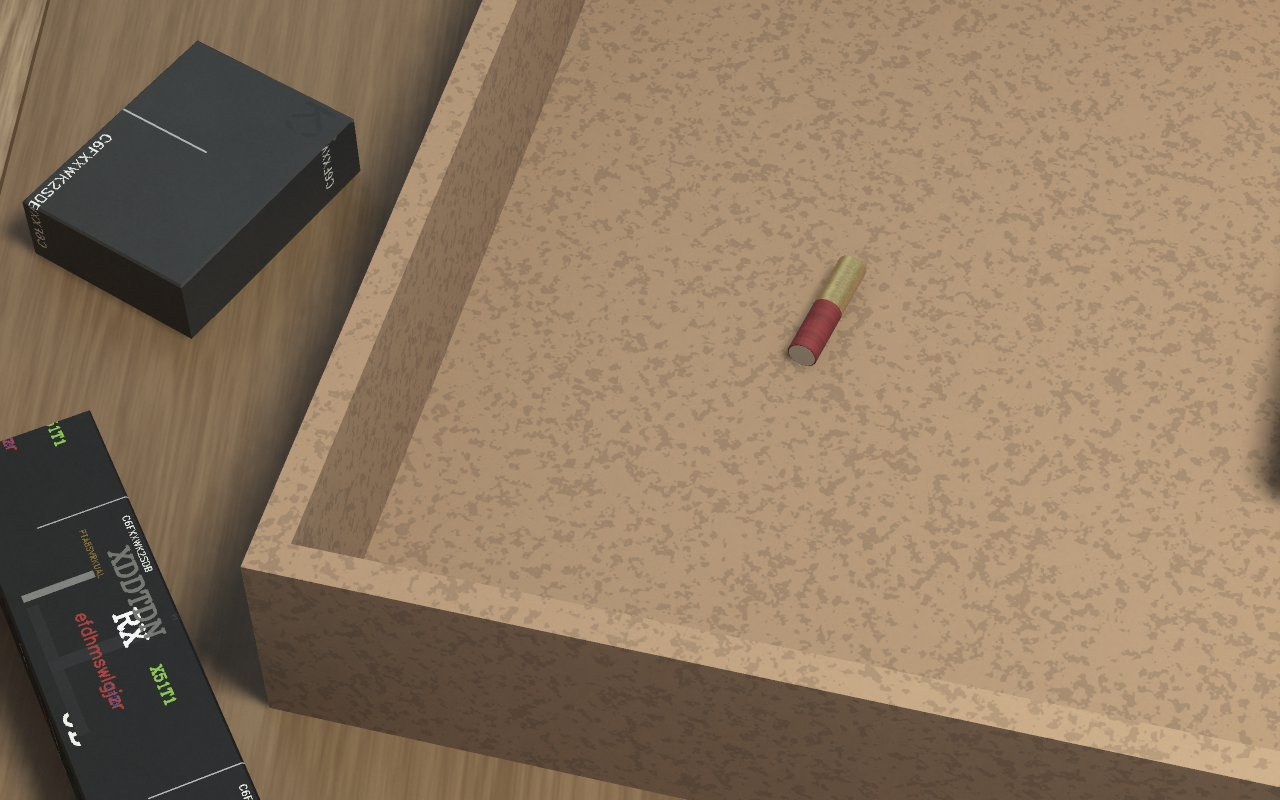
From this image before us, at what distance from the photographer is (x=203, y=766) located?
89.6 cm

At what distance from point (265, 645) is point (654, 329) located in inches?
7.62

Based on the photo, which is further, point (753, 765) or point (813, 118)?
point (813, 118)

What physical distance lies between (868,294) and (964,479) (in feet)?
0.278

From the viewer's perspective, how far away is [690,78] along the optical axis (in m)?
1.119

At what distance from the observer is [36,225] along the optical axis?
3.476ft

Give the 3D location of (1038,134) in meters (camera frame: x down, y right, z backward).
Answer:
(-0.095, 0.143, -1.098)

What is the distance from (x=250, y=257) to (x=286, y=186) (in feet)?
0.090

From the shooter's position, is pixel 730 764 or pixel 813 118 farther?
pixel 813 118

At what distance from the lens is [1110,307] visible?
104.7cm

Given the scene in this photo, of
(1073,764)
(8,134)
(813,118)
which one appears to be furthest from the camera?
(8,134)

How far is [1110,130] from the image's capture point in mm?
1099

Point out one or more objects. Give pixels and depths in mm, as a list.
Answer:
- battery (827, 310): 1035 mm

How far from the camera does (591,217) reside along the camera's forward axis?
1077 millimetres

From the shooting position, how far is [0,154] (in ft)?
6.731

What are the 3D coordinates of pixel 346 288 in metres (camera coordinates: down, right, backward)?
(-0.039, -0.102, -1.063)

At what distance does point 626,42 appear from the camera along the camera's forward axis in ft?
3.712

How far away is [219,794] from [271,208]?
0.801 ft
